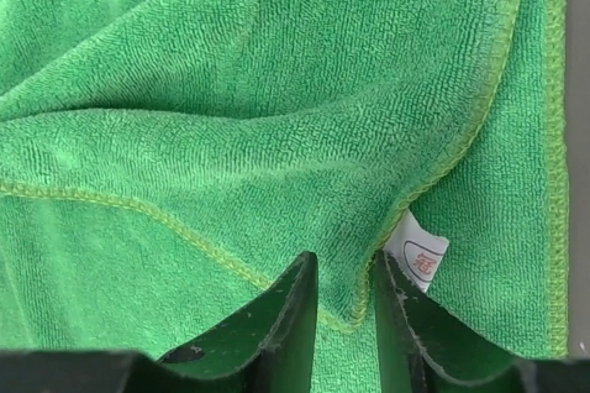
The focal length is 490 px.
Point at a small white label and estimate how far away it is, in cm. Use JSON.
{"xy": [420, 252], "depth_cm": 14.7}
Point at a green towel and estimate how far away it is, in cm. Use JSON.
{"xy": [219, 85], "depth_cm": 15.1}
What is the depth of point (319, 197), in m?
0.15
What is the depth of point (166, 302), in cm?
19.1
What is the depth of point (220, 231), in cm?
16.7
